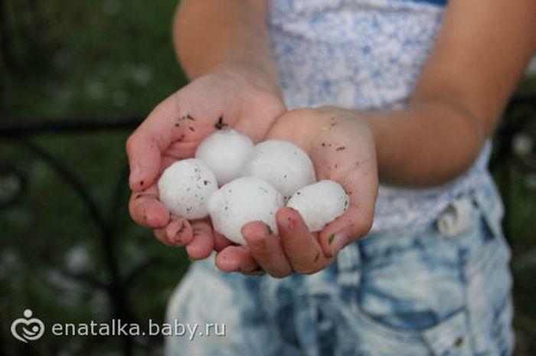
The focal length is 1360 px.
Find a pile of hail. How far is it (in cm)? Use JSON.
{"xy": [249, 185], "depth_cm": 81.6}
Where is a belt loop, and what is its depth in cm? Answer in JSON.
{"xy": [349, 265], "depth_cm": 93.0}
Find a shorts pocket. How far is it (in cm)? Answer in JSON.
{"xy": [412, 282], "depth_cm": 93.2}
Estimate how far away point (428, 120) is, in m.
0.875
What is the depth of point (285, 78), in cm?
97.2
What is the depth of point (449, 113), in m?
0.888
